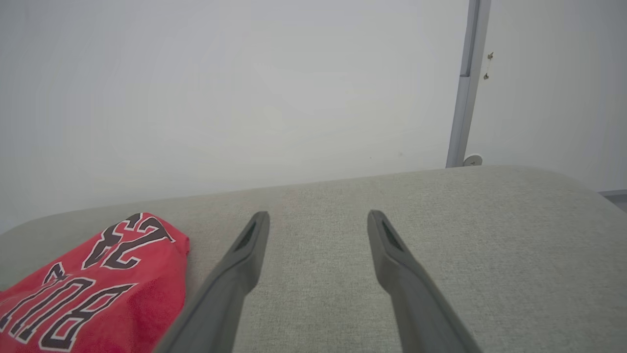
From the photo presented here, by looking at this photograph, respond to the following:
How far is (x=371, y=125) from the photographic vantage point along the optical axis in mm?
522

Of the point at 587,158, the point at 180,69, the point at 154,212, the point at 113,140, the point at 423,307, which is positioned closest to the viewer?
the point at 423,307

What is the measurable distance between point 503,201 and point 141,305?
0.41 metres

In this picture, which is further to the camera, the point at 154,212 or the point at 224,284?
the point at 154,212

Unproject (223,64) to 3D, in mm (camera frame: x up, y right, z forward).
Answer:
(213, -172, 464)

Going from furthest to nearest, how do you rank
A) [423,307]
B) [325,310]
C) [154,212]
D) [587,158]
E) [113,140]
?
[587,158], [113,140], [154,212], [325,310], [423,307]

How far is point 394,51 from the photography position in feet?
1.48

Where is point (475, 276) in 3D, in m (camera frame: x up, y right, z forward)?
(-0.094, 0.152, 0.225)

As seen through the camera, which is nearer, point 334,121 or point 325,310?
point 325,310

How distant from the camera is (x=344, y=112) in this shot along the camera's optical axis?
1.672 feet

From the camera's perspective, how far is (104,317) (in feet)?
0.60

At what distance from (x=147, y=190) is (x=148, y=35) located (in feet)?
1.20

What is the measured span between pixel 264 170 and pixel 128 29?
0.37 meters

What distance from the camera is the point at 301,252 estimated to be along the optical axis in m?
0.28

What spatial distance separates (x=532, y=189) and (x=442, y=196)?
0.407 feet

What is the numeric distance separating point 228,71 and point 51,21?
1.115ft

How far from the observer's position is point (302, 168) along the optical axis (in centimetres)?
57.7

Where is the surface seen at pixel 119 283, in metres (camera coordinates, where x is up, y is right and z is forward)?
(-0.098, -0.177, 0.217)

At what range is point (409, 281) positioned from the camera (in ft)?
0.24

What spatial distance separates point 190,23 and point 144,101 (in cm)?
18.9

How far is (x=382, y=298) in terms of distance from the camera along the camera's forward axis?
0.22m

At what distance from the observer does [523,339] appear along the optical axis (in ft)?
0.58
